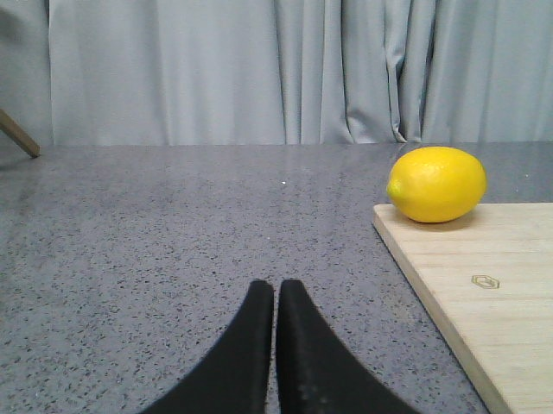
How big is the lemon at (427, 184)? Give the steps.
Physical size ≈ 7.9 cm
Opposite edges: (387, 184), (486, 184)
Apparent size = 486 − 387 = 99 px
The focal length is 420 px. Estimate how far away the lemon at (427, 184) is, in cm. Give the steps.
Distance = focal length × physical size ÷ apparent size = 420 × 7.9 ÷ 99 = 33.5 cm
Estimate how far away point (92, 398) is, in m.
0.216
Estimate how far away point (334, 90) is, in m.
0.692
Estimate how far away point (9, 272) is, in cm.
33.0
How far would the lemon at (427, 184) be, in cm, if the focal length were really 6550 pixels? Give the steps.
Distance = focal length × physical size ÷ apparent size = 6550 × 7.9 ÷ 99 = 522.7 cm
